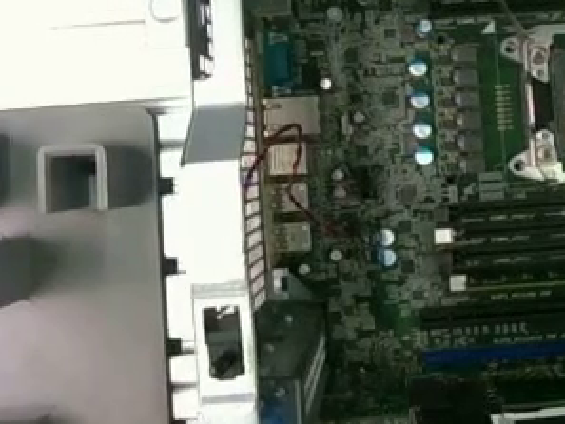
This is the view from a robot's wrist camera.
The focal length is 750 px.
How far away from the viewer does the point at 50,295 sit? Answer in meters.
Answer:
0.394 meters
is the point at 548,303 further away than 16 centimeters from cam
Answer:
Yes
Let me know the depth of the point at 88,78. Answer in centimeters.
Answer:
38.9 centimeters
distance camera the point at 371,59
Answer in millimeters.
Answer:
351 millimeters
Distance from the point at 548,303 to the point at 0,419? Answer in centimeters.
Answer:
27.0 centimeters
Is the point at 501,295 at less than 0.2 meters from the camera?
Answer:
No
